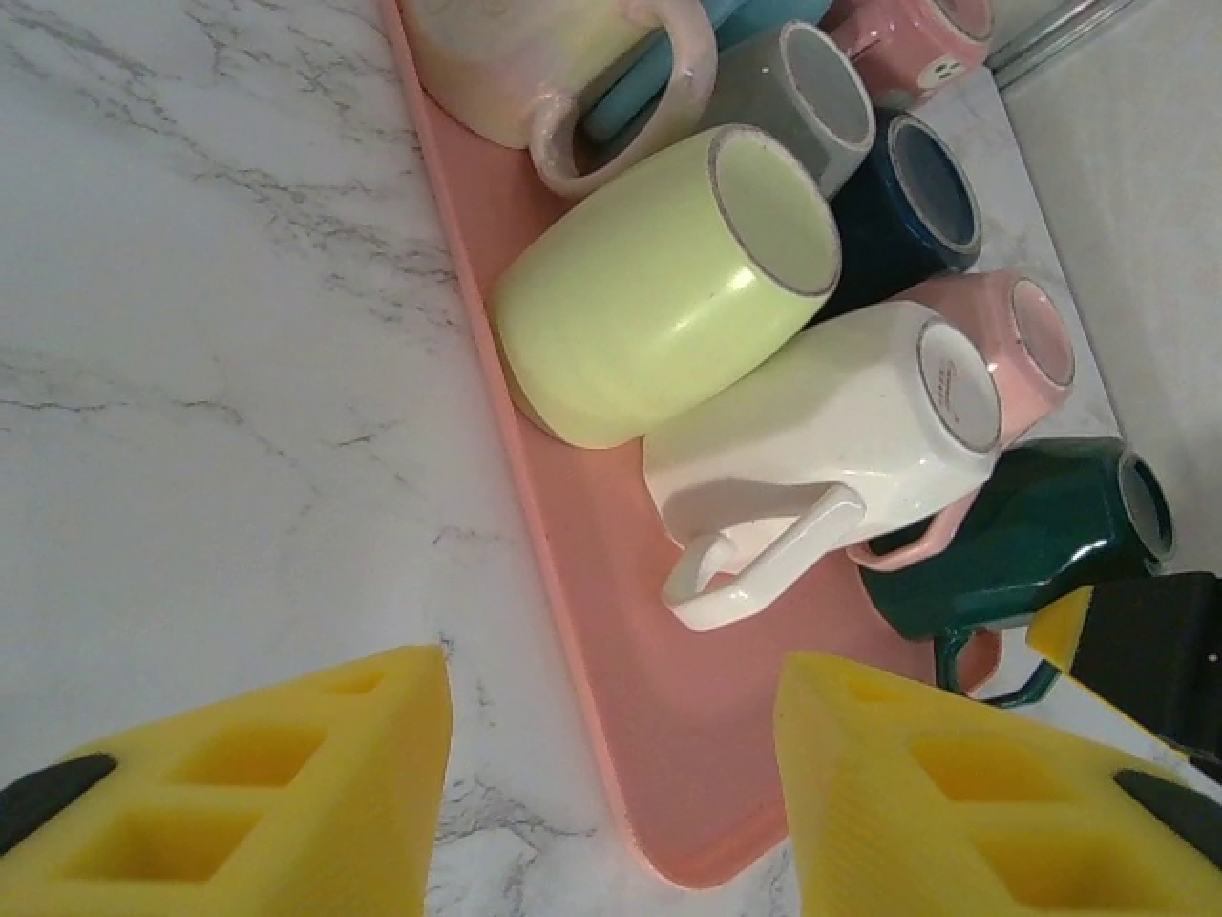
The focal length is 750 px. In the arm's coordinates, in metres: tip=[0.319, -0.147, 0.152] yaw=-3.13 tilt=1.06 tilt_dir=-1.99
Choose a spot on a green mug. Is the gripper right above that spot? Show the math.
Green mug: at (1032, 545)
Where the gripper would land: (304, 726)
Error right in the picture ≈ 0.251 m
Error up in the picture ≈ 0.076 m
Picture right, in the arm's axes = (cos(yaw), sin(yaw)) = (cos(-3.13), sin(-3.13)) = (-1.000, -0.012)
Picture up, in the arm's axes = (-sin(yaw), cos(yaw)) = (0.012, -1.000)
Move = error right × picture right + error up × picture up = 0.251 × (-1.000, -0.012) + 0.076 × (0.012, -1.000) = (-0.250, -0.079) m
New position = tip + move = (0.319, -0.147) + (-0.250, -0.079) = (0.069, -0.226) m
Length of the move = √((-0.250)² + (-0.079)²) = 0.262 m
Lined up (within 0.02 m)? 0.262 ≥ 0.02, so no
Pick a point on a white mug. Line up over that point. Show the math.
White mug: at (821, 449)
Where the gripper would land: (304, 726)
Error right in the picture ≈ 0.117 m
Error up in the picture ≈ 0.082 m
Picture right, in the arm's axes = (cos(yaw), sin(yaw)) = (cos(-3.13), sin(-3.13)) = (-1.000, -0.012)
Picture up, in the arm's axes = (-sin(yaw), cos(yaw)) = (0.012, -1.000)
Move = error right × picture right + error up × picture up = 0.117 × (-1.000, -0.012) + 0.082 × (0.012, -1.000) = (-0.116, -0.083) m
New position = tip + move = (0.319, -0.147) + (-0.116, -0.083) = (0.203, -0.230) m
Length of the move = √((-0.116)² + (-0.083)²) = 0.143 m
Lined up to begin with (within 0.02 m)? 0.143 ≥ 0.02, so no
